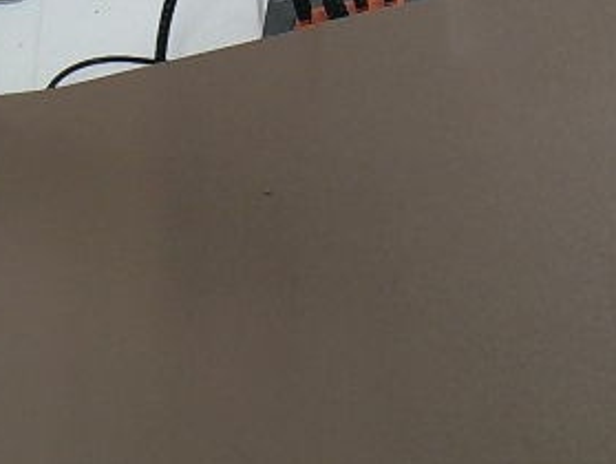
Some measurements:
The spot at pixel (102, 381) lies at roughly 0.385 meters from the camera.
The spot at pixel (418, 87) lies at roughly 0.416 meters from the camera.
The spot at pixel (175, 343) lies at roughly 0.385 meters from the camera.
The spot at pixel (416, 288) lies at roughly 0.371 meters from the camera.
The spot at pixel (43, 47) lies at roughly 0.644 meters from the camera.
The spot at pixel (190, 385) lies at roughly 0.374 meters from the camera.
